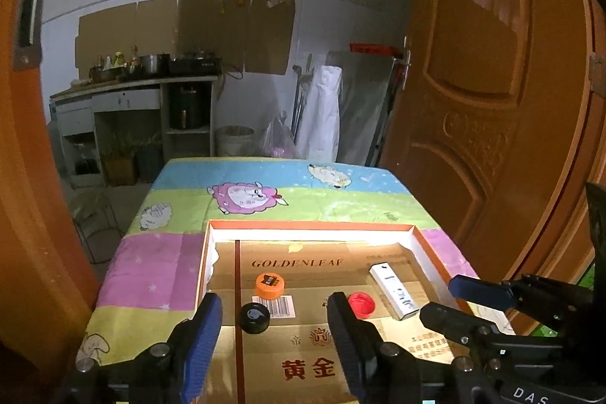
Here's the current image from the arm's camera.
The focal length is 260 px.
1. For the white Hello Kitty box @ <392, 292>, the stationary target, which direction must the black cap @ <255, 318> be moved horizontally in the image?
right
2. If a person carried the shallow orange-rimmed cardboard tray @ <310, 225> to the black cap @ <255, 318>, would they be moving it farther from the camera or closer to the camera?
closer
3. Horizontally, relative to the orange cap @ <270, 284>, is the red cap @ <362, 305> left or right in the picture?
right
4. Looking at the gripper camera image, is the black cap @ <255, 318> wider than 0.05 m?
no
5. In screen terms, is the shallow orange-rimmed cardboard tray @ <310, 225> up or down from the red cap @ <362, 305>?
up
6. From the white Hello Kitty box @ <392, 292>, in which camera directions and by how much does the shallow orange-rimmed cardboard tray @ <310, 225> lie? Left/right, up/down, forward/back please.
left 0.089 m / up 0.077 m / forward 0.067 m
